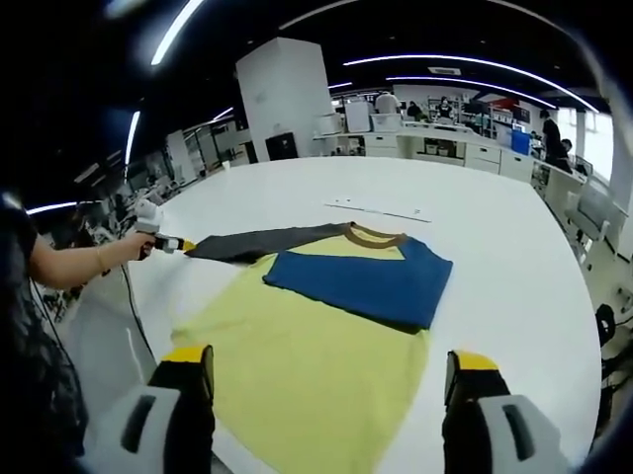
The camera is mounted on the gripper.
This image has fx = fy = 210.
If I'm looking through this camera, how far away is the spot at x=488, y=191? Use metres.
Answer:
0.520 m
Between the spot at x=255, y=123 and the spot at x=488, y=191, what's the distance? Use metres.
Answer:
3.288 m
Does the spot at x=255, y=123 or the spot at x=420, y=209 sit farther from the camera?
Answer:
The spot at x=255, y=123
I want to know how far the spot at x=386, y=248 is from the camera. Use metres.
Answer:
0.385 m
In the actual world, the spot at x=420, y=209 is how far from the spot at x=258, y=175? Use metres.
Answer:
0.930 m
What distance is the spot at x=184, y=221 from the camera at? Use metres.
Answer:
0.776 m
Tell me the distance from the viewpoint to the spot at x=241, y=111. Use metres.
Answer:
2.740 m
